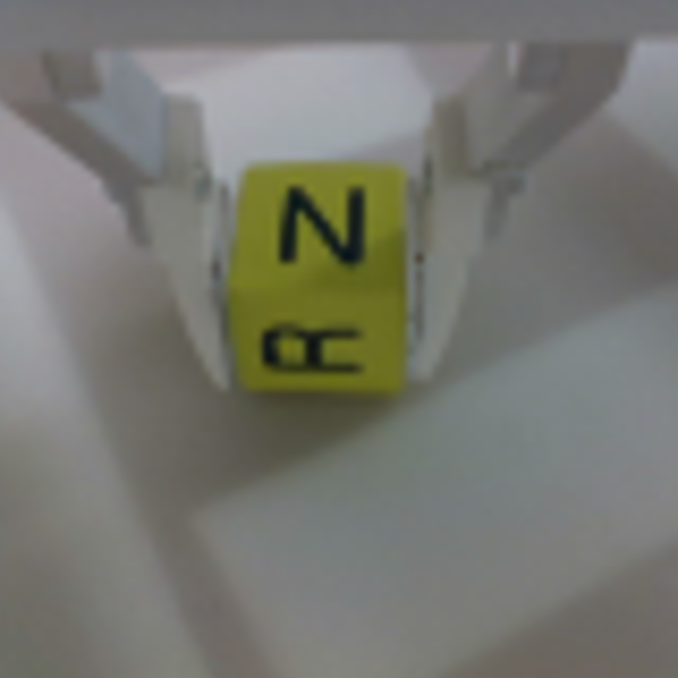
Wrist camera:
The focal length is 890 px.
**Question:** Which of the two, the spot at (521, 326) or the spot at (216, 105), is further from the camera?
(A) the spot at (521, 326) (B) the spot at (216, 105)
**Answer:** B

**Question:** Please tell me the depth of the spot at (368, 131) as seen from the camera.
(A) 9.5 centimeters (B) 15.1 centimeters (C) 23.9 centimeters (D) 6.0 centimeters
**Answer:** C

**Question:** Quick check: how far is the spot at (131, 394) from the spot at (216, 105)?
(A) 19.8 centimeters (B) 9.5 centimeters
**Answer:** B

